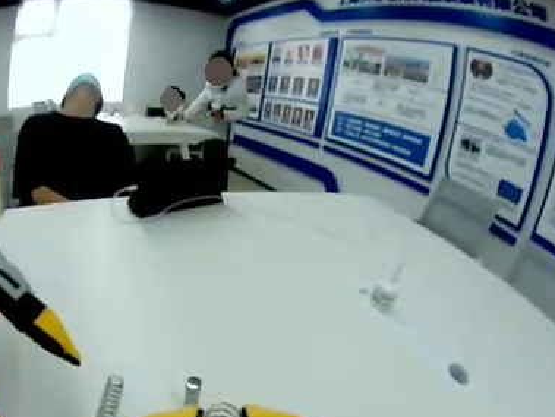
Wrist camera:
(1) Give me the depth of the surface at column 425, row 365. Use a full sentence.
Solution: The estimated depth of the surface at column 425, row 365 from the camera is 34.2 centimeters.
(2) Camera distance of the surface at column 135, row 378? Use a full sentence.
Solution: The camera sees the surface at column 135, row 378 at a depth of 23.3 centimeters.
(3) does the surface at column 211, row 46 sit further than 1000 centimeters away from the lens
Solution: No
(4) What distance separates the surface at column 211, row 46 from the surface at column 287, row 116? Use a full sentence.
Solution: Taking depth into account, the surface at column 211, row 46 and the surface at column 287, row 116 are 220.2 centimeters apart.
